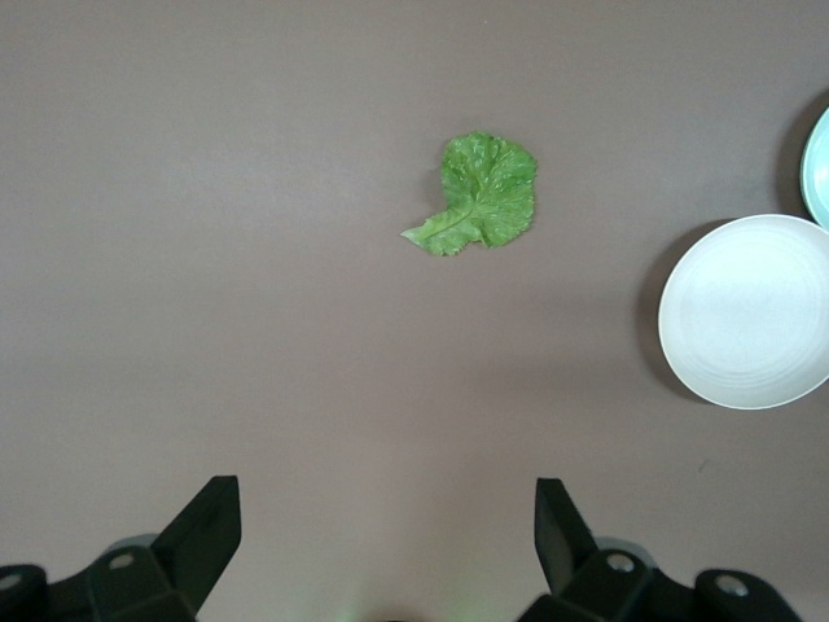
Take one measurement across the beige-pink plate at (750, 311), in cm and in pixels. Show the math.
Actual size ≈ 22.1 cm
Edges: (742, 218), (742, 408)
Size in the image = 408 - 218 = 190 px
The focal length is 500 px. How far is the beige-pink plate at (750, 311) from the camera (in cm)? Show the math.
Depth = focal length * actual size / size in the image = 500 * 22.1 / 190 = 58.2 cm
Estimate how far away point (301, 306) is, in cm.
61.7
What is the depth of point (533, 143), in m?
0.573
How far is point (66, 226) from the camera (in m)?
0.613
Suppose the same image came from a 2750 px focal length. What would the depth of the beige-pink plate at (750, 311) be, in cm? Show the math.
Depth = focal length * actual size / size in the image = 2750 * 22.1 / 190 = 319.9 cm
